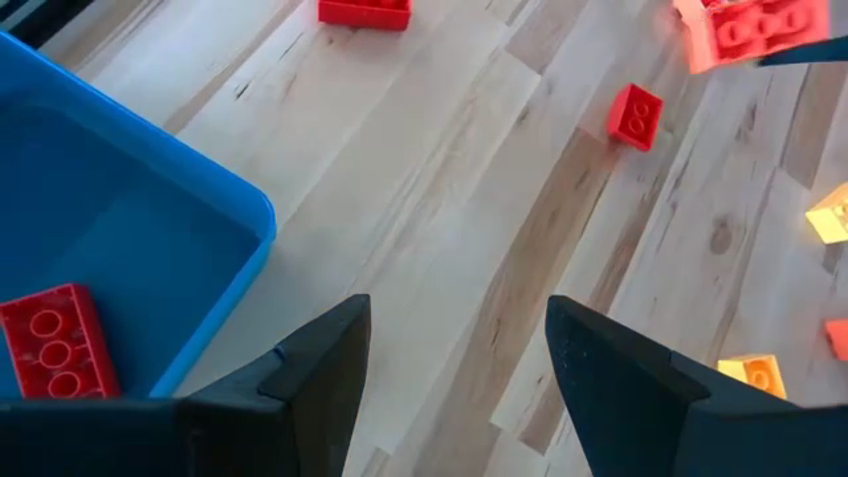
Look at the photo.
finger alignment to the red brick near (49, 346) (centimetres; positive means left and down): (19.8, 6.5)
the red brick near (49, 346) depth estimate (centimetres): 21.1
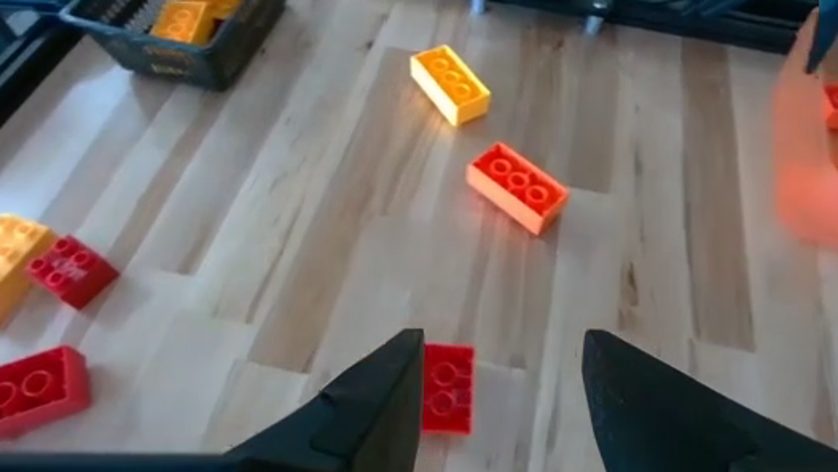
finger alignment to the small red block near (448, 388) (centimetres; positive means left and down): (2.0, 10.2)
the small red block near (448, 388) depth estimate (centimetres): 28.0
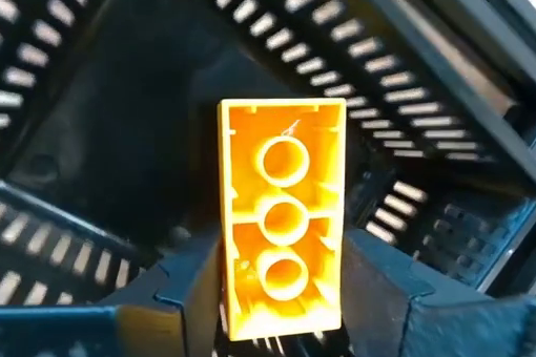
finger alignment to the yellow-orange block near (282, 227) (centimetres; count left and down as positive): (0.0, -0.9)
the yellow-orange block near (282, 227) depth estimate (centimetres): 9.5
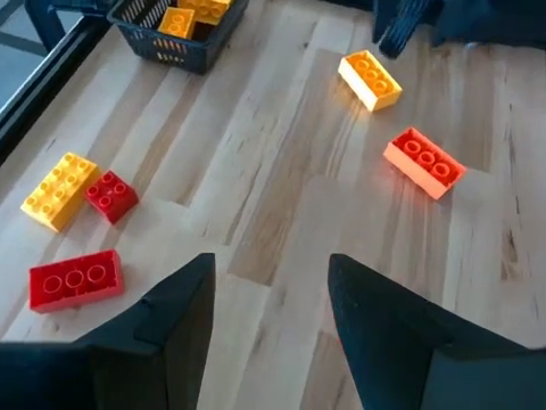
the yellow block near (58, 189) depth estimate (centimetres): 31.2
